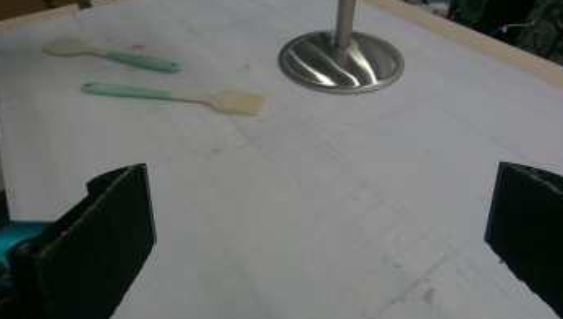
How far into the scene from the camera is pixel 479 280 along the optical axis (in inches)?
8.67

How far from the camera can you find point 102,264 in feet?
0.223

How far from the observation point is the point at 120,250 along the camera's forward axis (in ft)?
0.243

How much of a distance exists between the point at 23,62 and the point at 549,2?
168.9cm

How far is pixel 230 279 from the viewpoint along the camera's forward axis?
0.225 meters

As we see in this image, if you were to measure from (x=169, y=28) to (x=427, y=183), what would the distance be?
0.404 meters

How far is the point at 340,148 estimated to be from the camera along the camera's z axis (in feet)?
1.019

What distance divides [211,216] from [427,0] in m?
2.108

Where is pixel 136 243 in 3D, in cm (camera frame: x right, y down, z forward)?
(-3.3, 1.9, 8.1)

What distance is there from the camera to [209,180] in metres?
0.287

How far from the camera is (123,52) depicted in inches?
17.55

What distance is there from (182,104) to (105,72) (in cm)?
12.4

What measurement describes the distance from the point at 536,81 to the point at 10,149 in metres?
0.534

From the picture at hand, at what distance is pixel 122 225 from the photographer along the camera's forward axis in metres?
0.075

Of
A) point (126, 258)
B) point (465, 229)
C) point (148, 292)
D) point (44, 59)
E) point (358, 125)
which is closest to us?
point (126, 258)

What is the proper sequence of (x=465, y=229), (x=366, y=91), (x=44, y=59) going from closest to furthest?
(x=465, y=229) < (x=366, y=91) < (x=44, y=59)

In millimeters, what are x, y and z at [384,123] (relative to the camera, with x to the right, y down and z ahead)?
(97, -34, 334)

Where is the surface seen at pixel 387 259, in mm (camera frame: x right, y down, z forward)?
(70, 66, 232)

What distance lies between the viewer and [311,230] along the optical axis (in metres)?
0.250

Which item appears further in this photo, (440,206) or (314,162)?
(314,162)

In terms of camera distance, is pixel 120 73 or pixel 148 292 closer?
pixel 148 292

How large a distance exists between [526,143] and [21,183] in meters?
0.434

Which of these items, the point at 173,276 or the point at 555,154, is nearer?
the point at 173,276
